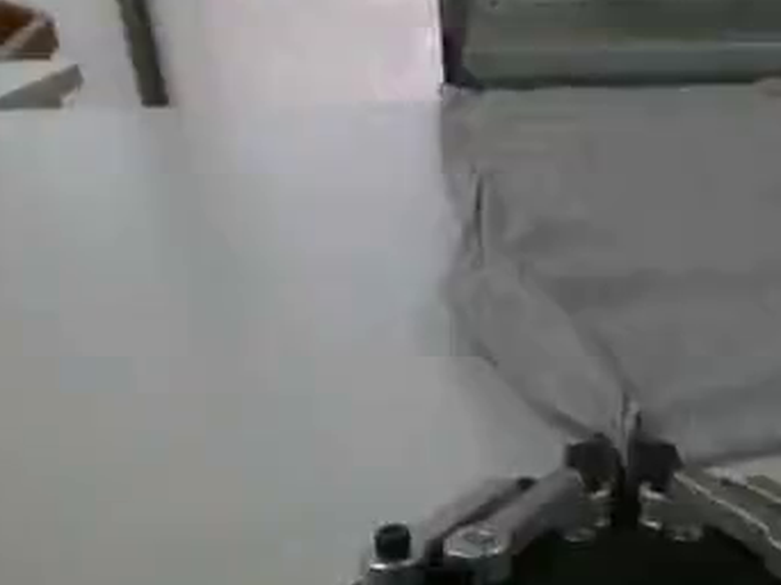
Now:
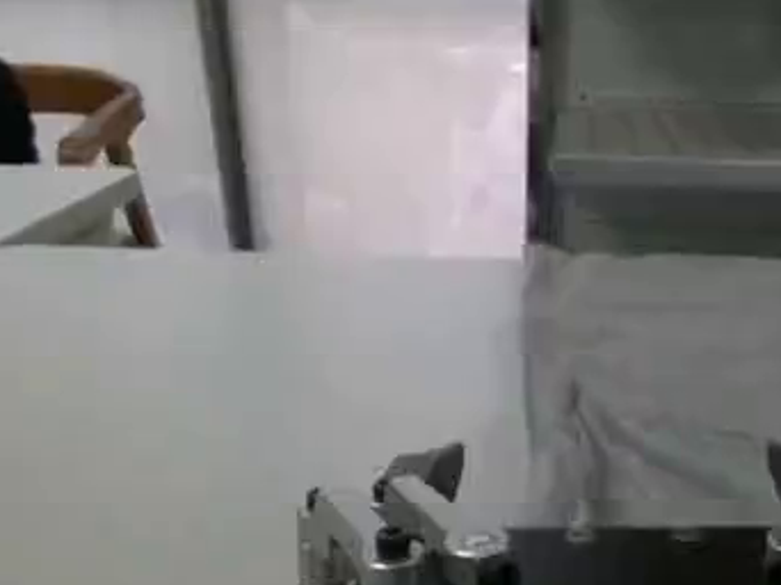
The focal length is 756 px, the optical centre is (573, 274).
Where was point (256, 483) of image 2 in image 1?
[242, 218]
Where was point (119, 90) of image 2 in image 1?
[30, 16]
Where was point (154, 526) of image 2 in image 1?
[171, 240]
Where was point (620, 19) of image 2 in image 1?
out of view
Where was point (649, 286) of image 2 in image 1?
[542, 108]
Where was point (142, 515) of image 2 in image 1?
[160, 236]
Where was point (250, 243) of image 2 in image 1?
hidden
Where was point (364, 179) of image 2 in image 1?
[287, 100]
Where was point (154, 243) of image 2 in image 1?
hidden
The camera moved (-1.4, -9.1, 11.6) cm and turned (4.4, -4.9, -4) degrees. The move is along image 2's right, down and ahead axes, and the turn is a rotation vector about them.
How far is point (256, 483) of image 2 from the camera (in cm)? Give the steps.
Same point in image 1: (242, 218)
Lens distortion: small
With the camera's turn undone = (242, 218) rotated by (-4.4, 4.9, 4) degrees = (320, 257)
Shift in y = 257 − 483 = -226 px
Pixels from centre = 257 − 274 = -17 px
Depth = (focal length × move down − pixels from centre × move ahead) / shift = (756 × (-9.1) − (-17) × 11.6) / (-226) = (-6879.6 − (-197.2)) / (-226) = -6682.4 / (-226) = 29.6 cm
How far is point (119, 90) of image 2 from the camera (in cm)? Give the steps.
Same point in image 1: (30, 16)
Lens distortion: small
With the camera's turn undone = (30, 16) rotated by (-4.4, 4.9, 4) degrees = (149, 59)
Shift in y = 59 − 90 = -31 px
Pixels from centre = 59 − 274 = -215 px
Depth = (focal length × move down − pixels from centre × move ahead) / shift = (756 × (-9.1) − (-215) × 11.6) / (-31) = (-6879.6 − (-2494)) / (-31) = -4385.6 / (-31) = 141.5 cm
